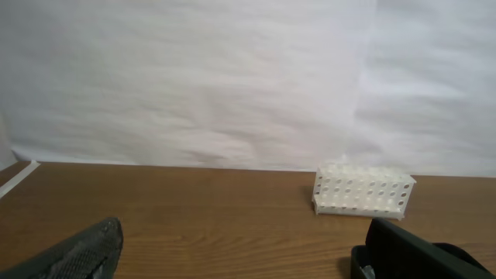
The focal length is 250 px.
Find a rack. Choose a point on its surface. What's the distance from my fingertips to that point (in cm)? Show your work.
Where the fingertips would meet: pixel (243, 232), depth: about 9.7 cm
Rack: pixel (362, 192), depth: about 50.1 cm
Forward = object depth - fingertip depth = 50.1 - 9.7 = 40.4 cm
Right of the fingertips: about 23.8 cm
Down from the fingertips: about 6.9 cm
Distance = sqrt(forward^2 + right^2 + down^2) = sqrt(40.4^2 + 23.8^2 + 6.9^2) = 47.4 cm
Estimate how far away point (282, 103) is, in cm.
62.1
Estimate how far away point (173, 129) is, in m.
0.641
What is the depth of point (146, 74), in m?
0.587
